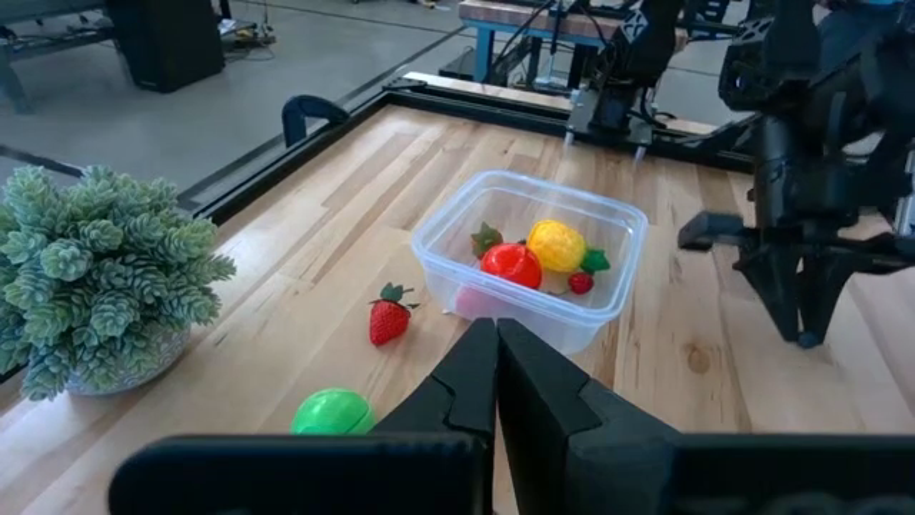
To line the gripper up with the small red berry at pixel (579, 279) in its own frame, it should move 10 centimetres right and 10 centimetres down.
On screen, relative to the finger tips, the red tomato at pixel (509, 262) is higher.
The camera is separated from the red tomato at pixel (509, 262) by 39 centimetres.
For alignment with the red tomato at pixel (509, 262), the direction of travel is right.
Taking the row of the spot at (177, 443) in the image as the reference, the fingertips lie above it.
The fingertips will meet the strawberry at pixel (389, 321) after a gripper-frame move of 7 centimetres left, 11 centimetres down and 23 centimetres forward.
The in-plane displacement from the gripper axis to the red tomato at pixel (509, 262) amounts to 3 centimetres right and 8 centimetres down.
